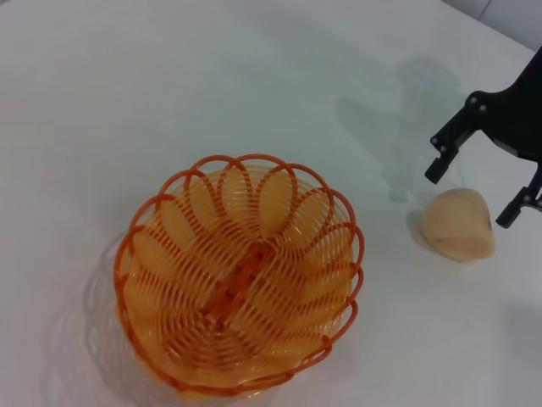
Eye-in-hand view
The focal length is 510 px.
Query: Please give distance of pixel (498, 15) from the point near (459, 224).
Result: 53.6 centimeters.
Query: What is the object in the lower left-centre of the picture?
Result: An orange woven basket
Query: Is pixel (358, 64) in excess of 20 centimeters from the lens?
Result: Yes.
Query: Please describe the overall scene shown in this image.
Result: An orange woven basket with a looped rim rests on a pale, plain surface. To its right, a black gripper reaches in from the edge of the picture, with its fingers near a small, rounded tan object. Soft shadows fall across the surface.
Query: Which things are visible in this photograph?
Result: A woven basket, a small tan object, black gripper fingers and a pale surface
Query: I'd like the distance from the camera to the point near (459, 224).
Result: 40.6 centimeters.
